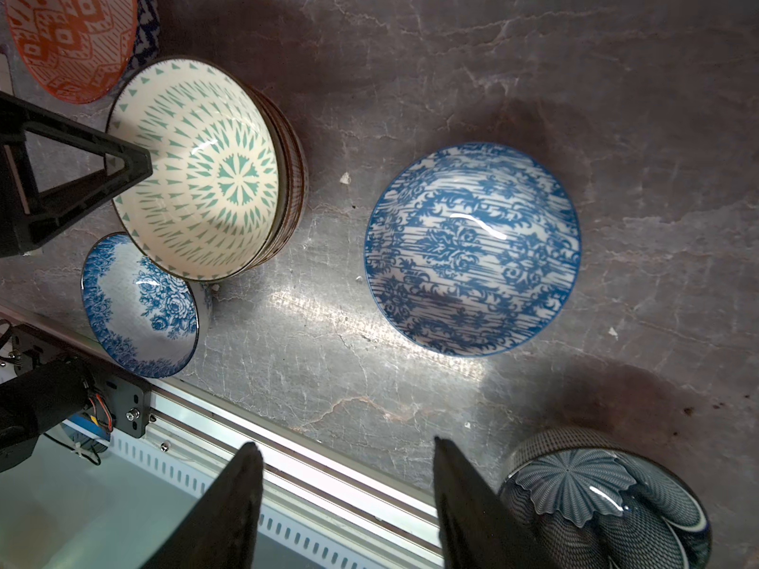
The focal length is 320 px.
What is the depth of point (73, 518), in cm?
45.4
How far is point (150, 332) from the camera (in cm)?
30.8
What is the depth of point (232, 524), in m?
0.074
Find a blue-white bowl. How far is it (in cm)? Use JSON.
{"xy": [473, 228], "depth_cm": 22.6}
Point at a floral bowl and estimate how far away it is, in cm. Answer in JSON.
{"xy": [603, 506], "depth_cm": 23.7}
